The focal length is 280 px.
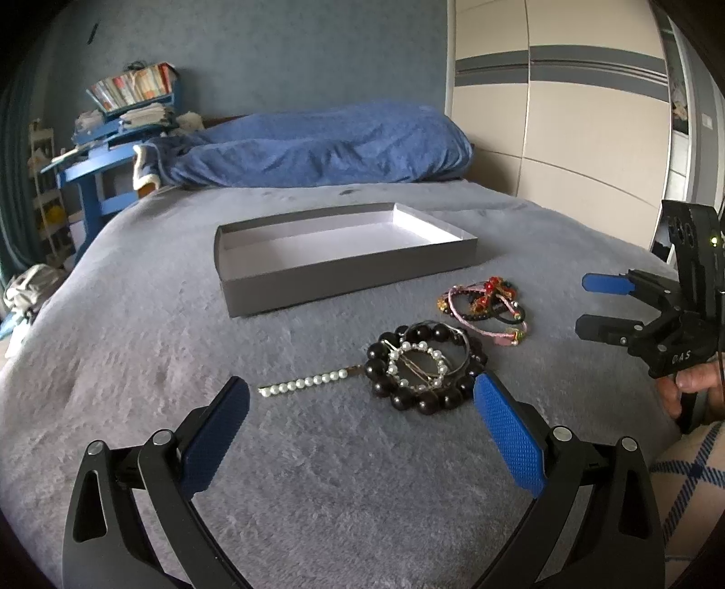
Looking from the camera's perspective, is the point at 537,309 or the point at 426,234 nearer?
the point at 537,309

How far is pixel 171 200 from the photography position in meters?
0.655

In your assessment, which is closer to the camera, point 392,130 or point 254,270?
point 254,270

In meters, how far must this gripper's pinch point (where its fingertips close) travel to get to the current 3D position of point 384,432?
0.041

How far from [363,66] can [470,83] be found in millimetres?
784

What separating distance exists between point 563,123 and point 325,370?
1.612 m

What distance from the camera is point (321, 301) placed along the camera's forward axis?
9.99 inches

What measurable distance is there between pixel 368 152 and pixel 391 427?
1100 millimetres

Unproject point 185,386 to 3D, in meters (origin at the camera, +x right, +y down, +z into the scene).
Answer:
(-0.120, 0.059, 0.155)

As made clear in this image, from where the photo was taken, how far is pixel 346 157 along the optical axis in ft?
3.211

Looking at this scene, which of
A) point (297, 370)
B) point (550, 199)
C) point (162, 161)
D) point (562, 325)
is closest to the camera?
point (297, 370)

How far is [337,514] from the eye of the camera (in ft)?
0.322

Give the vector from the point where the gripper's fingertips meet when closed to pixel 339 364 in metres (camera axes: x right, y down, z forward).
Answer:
(-0.016, 0.009, 0.056)

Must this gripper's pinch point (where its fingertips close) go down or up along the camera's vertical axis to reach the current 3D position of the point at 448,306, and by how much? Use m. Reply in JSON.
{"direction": "up", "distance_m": 0.028}

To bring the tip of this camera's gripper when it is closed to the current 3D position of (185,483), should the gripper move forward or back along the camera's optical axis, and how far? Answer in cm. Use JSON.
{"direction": "back", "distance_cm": 7.8}

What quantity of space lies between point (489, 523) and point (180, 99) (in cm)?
202.0

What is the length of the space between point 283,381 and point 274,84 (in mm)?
1899

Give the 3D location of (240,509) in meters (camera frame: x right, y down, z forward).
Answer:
(-0.057, 0.098, 0.094)

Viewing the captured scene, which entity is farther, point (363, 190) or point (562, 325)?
point (363, 190)

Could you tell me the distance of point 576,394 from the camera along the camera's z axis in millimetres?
151

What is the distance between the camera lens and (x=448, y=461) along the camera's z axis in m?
0.122

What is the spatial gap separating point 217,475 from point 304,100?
77.01 inches

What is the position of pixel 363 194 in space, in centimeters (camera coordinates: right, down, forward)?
(0.3, -28.4, 71.6)

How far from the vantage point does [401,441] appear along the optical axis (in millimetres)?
135

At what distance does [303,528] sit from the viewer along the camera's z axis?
0.090 metres

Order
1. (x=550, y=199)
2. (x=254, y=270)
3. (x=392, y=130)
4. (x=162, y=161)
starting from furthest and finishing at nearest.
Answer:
(x=550, y=199) > (x=392, y=130) > (x=162, y=161) > (x=254, y=270)

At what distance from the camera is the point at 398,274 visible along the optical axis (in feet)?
0.930
